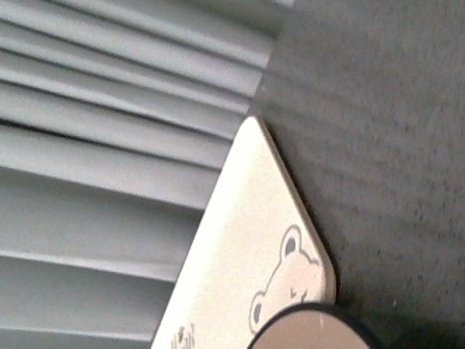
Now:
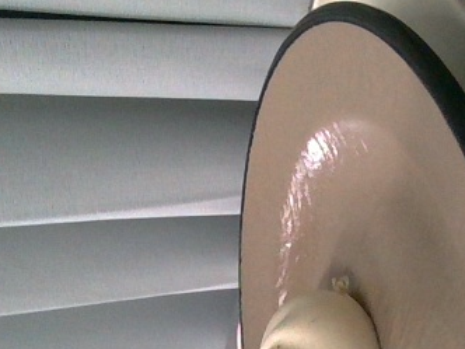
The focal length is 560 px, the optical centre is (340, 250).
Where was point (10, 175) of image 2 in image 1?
[33, 224]
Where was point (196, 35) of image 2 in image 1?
[165, 163]
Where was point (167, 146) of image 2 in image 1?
[129, 224]
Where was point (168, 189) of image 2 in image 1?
[124, 250]
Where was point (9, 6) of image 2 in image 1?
[75, 134]
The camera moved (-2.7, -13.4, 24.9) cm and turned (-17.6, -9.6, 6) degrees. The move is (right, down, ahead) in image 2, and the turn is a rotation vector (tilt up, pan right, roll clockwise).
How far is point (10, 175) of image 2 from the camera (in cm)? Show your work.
In image 1: (33, 224)
Lens distortion: small
Without the rotation = (33, 224) rotated by (17.6, 9.6, -6) degrees = (124, 80)
Shift in x = 124 - 10 = 114 px
Pixels from centre = 124 - 340 = -216 px
Depth = (focal length * move right - pixels from centre * move ahead) / shift = (560 * (-2.7) - (-216) * 24.9) / 114 = (-1512 - (-5378.4)) / 114 = 3866.4 / 114 = 33.9 cm
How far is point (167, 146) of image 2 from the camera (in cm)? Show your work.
In image 1: (129, 224)
Lens distortion: small
Without the rotation = (129, 224) rotated by (17.6, 9.6, -6) degrees = (212, 67)
Shift in y = 67 - 146 = -79 px
Pixels from centre = 67 - 250 = -183 px
Depth = (focal length * move down - pixels from centre * move ahead) / shift = (560 * (-13.4) - (-183) * 24.9) / (-79) = (-7504 - (-4556.7)) / (-79) = -2947.3 / (-79) = 37.3 cm
